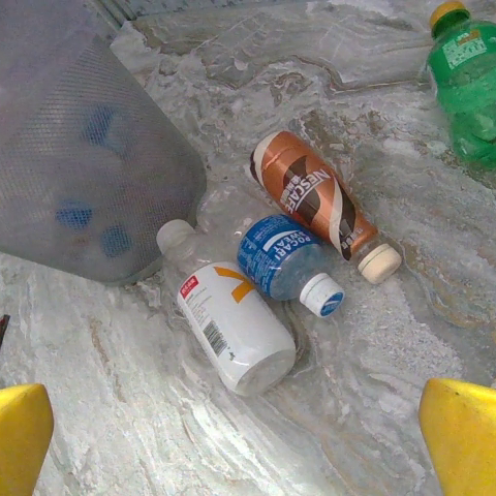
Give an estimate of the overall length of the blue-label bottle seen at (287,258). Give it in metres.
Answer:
0.10 m
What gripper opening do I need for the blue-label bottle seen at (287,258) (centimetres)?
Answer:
6 cm
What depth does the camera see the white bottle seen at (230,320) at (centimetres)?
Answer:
32 cm
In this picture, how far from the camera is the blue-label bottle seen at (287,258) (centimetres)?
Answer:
32 cm
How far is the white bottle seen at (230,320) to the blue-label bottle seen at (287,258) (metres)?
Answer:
0.07 m
